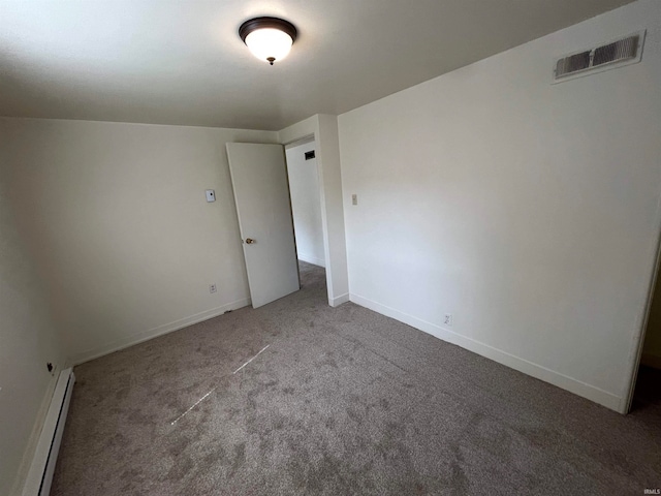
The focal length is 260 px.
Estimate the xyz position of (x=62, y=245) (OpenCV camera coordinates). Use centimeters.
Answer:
(-242, -2, 240)

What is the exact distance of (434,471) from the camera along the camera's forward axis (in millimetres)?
1362

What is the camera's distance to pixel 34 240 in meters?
2.27

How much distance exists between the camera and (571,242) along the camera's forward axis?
1.65 metres

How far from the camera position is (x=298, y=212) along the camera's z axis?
5418mm

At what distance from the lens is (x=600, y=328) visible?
1631 mm

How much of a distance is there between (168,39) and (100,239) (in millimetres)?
2112

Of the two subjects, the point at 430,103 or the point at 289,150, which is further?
the point at 289,150

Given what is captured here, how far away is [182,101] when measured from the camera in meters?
2.17

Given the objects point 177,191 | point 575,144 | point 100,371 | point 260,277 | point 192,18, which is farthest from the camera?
point 260,277

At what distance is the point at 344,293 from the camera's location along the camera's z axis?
11.3ft

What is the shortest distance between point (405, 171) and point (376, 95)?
73 centimetres

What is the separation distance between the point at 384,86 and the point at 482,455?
8.57ft

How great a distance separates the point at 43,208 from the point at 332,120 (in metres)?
2.81

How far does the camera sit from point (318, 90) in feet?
7.08

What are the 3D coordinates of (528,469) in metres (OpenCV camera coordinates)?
(1.00, 1.12, 1.34)

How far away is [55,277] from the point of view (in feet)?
7.82

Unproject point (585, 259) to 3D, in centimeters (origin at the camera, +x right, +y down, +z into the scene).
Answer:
(156, 7, 162)

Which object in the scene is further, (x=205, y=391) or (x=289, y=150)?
(x=289, y=150)

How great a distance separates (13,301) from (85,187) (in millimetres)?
1178

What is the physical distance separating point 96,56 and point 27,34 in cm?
26

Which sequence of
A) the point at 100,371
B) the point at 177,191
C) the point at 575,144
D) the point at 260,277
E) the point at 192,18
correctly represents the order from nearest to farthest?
the point at 192,18, the point at 575,144, the point at 100,371, the point at 177,191, the point at 260,277

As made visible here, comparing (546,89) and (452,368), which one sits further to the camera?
(452,368)
